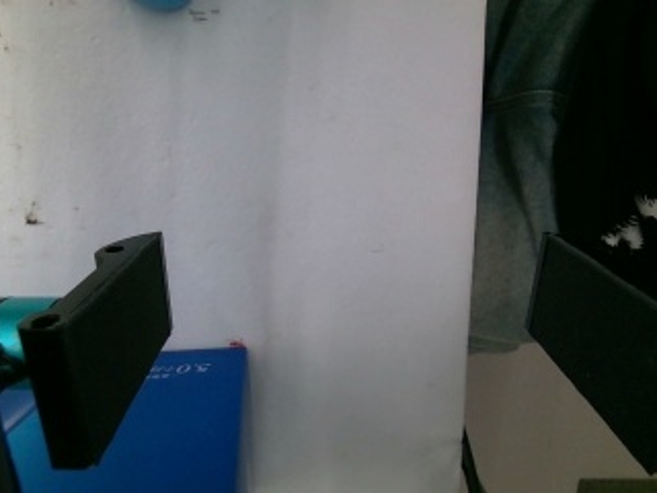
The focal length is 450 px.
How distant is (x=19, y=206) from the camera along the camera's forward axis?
0.778 feet

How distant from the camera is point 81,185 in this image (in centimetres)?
24.0

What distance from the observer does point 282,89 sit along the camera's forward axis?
0.248 meters

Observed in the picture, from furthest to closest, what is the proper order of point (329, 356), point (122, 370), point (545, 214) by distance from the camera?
point (545, 214) > point (329, 356) > point (122, 370)

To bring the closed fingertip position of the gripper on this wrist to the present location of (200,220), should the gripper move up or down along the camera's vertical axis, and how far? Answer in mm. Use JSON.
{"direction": "up", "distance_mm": 22}

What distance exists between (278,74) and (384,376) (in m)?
0.194

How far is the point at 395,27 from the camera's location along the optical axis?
25.2cm

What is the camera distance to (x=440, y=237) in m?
0.276

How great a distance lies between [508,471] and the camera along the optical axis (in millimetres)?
1132

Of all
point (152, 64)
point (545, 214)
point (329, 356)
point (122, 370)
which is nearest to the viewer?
point (122, 370)

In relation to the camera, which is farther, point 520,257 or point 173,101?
point 520,257

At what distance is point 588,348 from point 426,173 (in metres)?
0.192

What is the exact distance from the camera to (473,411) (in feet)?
3.553

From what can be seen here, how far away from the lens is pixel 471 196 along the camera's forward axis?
275 millimetres

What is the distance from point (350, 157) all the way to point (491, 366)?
3.118ft

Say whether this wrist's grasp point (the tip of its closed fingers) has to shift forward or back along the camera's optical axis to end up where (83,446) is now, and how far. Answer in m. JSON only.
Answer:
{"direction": "back", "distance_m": 0.045}

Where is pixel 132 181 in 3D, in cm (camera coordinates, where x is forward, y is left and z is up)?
(24.4, 11.0, 3.6)

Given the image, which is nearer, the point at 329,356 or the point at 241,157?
the point at 241,157

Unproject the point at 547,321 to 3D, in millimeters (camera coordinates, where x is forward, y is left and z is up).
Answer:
(100, -48, -17)

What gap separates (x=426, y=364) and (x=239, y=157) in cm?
17.4

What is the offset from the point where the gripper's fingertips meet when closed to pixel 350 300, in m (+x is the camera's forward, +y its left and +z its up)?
(0.161, -0.008, -0.026)

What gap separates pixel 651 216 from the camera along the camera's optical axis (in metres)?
0.358

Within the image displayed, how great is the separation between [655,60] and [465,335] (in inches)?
9.54

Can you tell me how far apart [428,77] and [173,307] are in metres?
0.200

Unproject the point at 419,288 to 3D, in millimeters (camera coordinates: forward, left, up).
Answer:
(280, -56, -26)

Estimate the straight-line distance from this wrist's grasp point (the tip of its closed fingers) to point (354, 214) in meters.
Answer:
0.155
